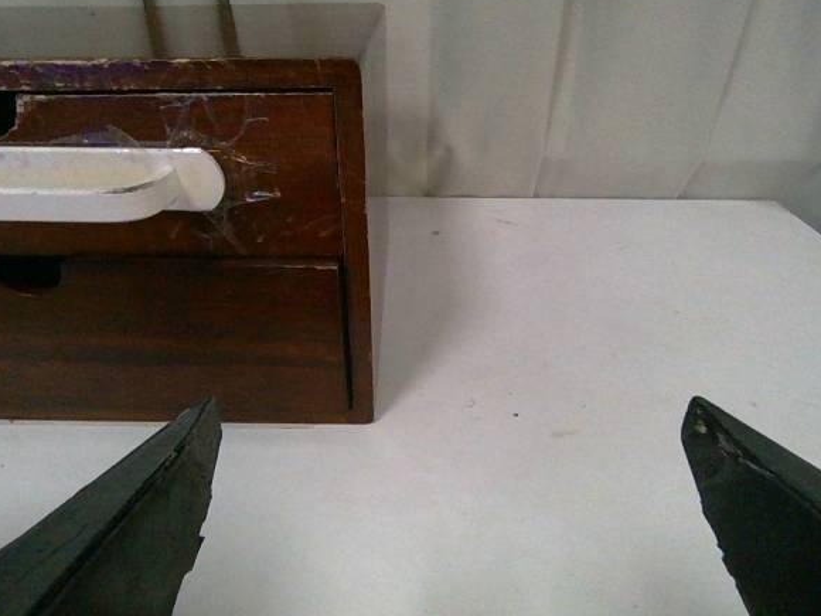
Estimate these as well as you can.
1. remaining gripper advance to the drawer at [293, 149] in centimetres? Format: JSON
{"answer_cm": 17.5}
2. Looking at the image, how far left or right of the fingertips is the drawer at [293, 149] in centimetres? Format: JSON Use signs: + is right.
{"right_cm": -5.4}
